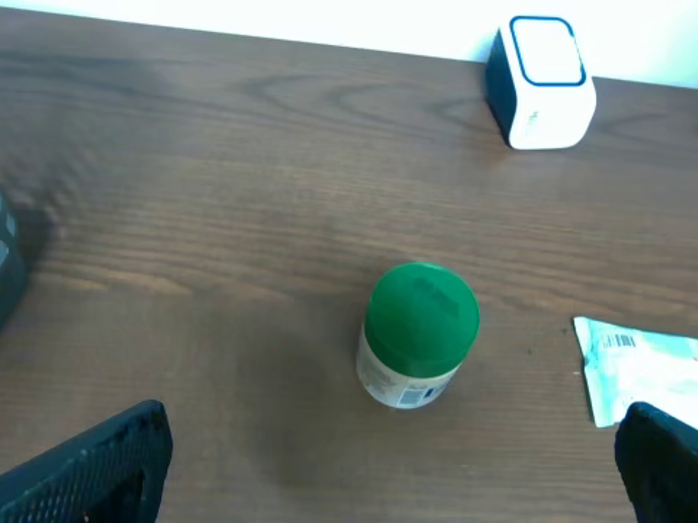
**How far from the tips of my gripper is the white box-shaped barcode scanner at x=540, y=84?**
0.442 m.

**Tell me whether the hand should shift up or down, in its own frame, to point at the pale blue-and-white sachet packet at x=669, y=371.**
Down.

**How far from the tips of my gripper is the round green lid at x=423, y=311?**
0.176 m.

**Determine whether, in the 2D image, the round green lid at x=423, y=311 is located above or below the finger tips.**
Above.

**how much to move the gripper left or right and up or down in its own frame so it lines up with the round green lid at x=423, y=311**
Right: 0.019 m and down: 0.072 m.

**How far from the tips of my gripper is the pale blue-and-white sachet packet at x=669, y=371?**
0.327 m.

